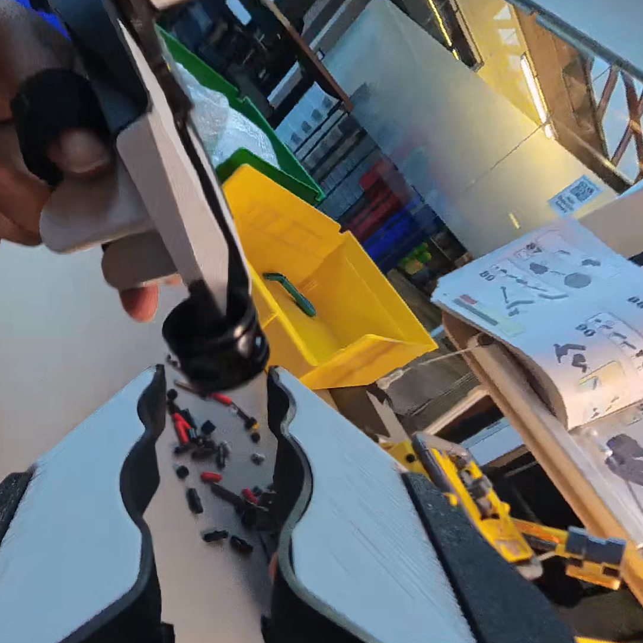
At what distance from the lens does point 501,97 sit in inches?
195.67

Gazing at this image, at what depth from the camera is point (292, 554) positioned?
71 mm

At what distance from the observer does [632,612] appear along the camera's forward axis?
3644mm

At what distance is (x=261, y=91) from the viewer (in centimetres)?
531.0

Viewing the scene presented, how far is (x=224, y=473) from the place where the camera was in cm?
31.0

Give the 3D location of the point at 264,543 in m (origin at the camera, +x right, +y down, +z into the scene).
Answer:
(-0.037, 0.144, 0.287)

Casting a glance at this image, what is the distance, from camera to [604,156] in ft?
15.041

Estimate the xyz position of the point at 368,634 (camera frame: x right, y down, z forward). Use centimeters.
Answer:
(0.6, 4.3, 6.0)

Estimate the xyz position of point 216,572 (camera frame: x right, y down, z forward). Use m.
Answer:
(-0.058, 0.141, 0.241)

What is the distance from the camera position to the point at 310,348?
614 millimetres

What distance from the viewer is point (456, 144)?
5005 mm

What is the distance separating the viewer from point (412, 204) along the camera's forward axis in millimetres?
5274
